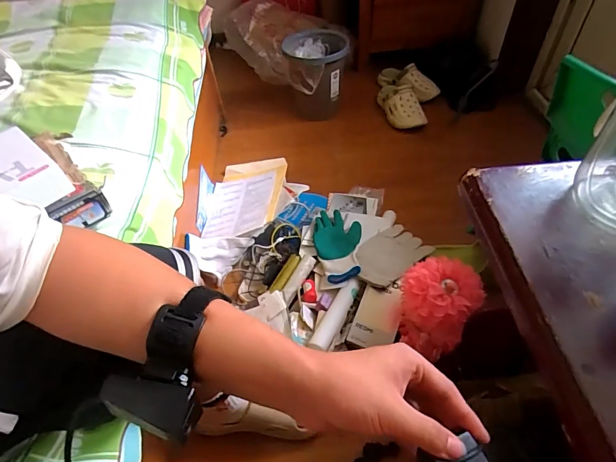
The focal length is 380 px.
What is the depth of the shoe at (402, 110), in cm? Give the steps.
Edge pixels: (389, 85), (411, 129)
Real size across the view ≈ 18.9 cm
Size in pixels = √((411 − 389)² + (129 − 85)²) = 49 px
Depth = focal length × real size ÷ size in pixels = 380 × 18.9 ÷ 49 = 146.6 cm
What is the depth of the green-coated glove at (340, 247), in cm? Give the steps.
Edge pixels: (336, 209), (336, 285)
Real size across the view ≈ 19.1 cm
Size in pixels = 285 − 209 = 76 px
Depth = focal length × real size ÷ size in pixels = 380 × 19.1 ÷ 76 = 95.5 cm
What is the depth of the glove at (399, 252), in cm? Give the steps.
Edge pixels: (359, 277), (413, 234)
Real size across the view ≈ 17.1 cm
Size in pixels = √((413 − 359)² + (277 − 234)²) = 69 px
Depth = focal length × real size ÷ size in pixels = 380 × 17.1 ÷ 69 = 94.2 cm
